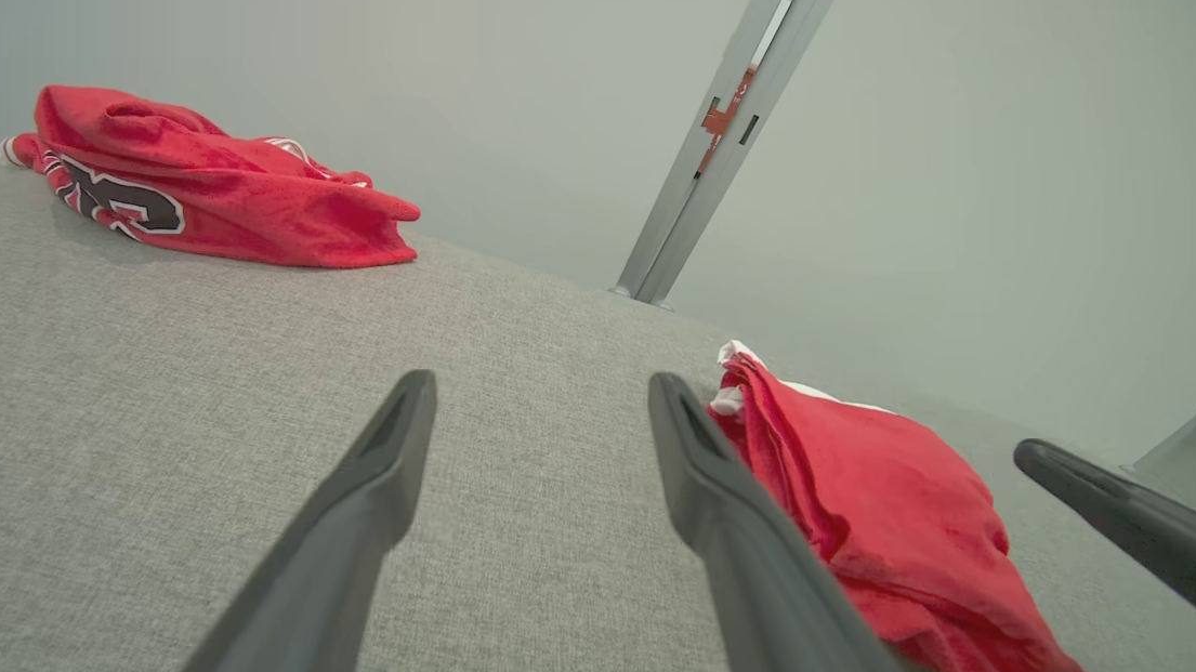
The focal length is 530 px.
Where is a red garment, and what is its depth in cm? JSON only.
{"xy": [206, 192], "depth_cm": 26.2}
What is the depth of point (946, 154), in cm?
61.3
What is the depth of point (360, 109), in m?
0.62
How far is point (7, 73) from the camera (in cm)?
60.4
